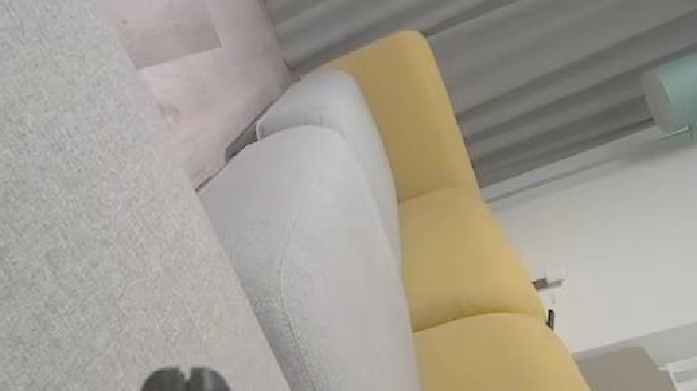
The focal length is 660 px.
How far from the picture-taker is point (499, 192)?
12.075 ft

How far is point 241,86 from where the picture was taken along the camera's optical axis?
96.66 inches

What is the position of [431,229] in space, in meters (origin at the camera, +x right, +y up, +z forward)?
(0.282, -0.125, 2.482)

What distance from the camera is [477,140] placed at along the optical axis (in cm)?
386.7

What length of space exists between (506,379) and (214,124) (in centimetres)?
104.7

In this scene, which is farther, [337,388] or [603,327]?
[603,327]

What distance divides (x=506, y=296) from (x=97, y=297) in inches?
67.23

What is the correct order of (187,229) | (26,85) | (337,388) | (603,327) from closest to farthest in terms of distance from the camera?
(26,85), (187,229), (337,388), (603,327)

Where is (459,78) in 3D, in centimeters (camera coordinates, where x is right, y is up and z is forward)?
(53.5, 57.6, 378.5)

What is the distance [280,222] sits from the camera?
82.6 centimetres

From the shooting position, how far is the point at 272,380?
0.409 metres

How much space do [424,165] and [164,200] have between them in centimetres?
268.7

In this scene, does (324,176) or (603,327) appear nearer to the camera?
(324,176)

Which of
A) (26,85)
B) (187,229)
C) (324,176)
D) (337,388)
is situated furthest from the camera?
(324,176)

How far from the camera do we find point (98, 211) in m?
0.256

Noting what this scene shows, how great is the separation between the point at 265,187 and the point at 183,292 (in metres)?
0.706

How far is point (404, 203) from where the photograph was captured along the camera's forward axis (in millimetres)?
2906

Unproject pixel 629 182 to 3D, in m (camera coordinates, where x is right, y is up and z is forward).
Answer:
(1.172, 0.032, 3.233)

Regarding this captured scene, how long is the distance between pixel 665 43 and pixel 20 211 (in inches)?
156.08

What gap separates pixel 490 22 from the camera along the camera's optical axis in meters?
3.726

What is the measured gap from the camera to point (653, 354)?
6.614 ft

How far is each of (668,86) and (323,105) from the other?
1930 mm

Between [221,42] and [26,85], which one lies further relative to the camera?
[221,42]
